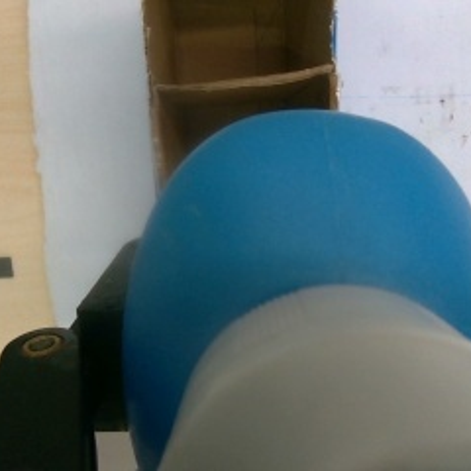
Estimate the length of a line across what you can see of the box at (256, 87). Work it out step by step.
Actual size ≈ 10.0 cm
Edges: (151, 93), (337, 84)
Size in the image = √((337 - 151)² + (93 - 84)²) = 186 px
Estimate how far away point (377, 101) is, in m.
0.39
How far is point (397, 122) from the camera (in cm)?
39.8
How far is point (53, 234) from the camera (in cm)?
41.3
